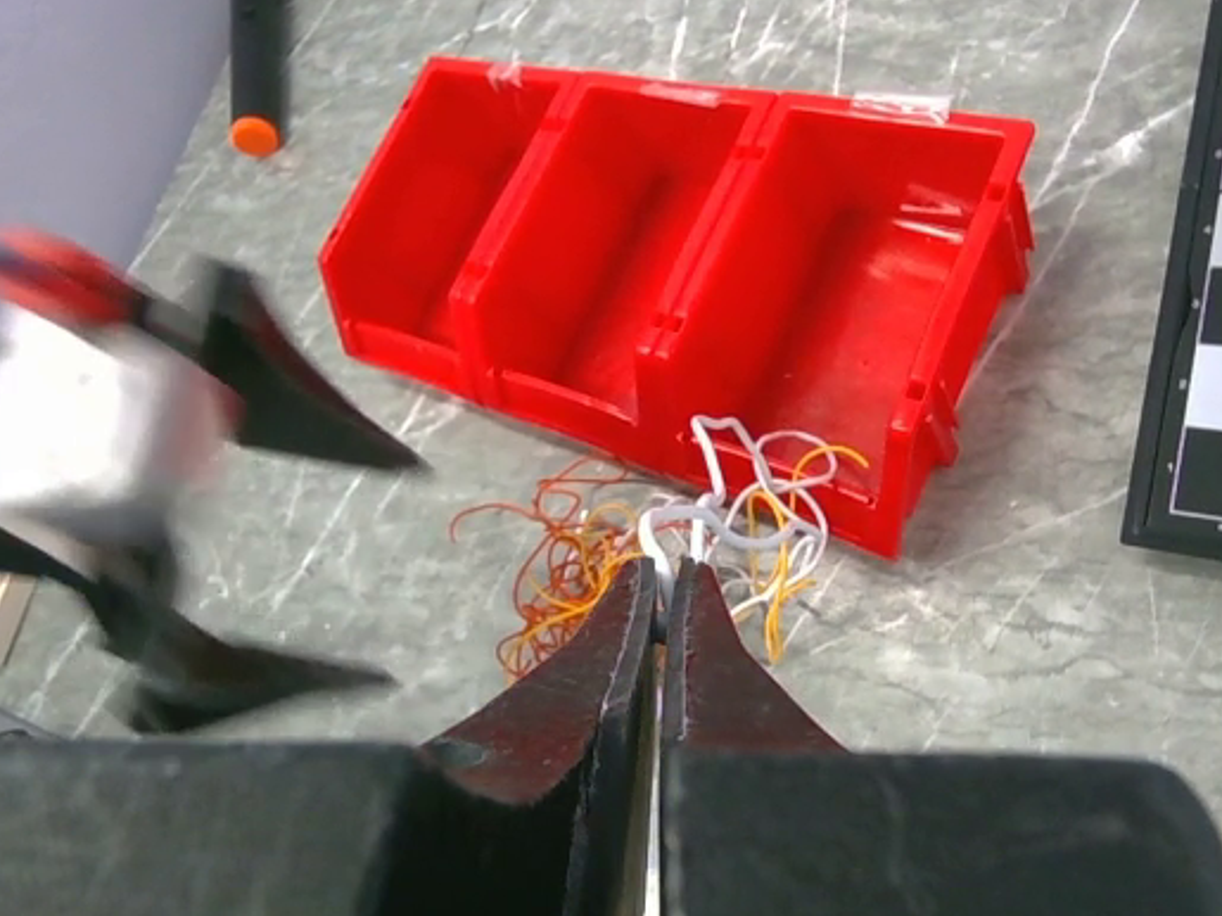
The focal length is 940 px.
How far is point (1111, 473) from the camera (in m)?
0.390
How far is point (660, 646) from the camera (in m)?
0.107
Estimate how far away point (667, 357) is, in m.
0.403
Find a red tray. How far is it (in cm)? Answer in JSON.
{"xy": [613, 257], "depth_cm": 53.7}
